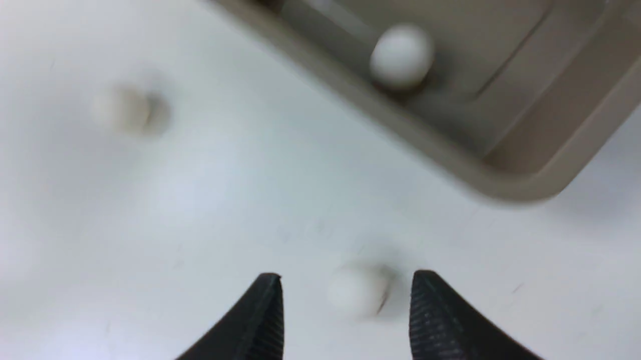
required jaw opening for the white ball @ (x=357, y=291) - 1.6 inches
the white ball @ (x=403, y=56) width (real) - 1.5 inches
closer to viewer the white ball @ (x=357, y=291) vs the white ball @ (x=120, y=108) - the white ball @ (x=357, y=291)
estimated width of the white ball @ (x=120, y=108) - 1.9 inches
